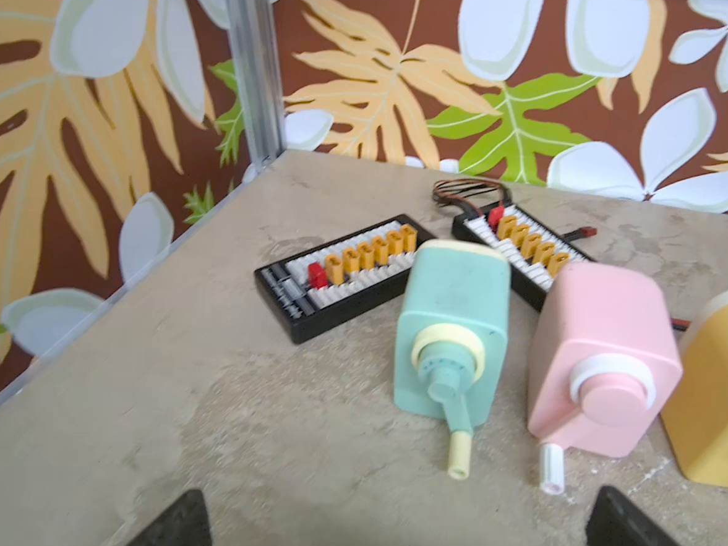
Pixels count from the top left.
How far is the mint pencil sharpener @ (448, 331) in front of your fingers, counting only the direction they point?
98 millimeters
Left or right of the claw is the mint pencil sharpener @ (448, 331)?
right
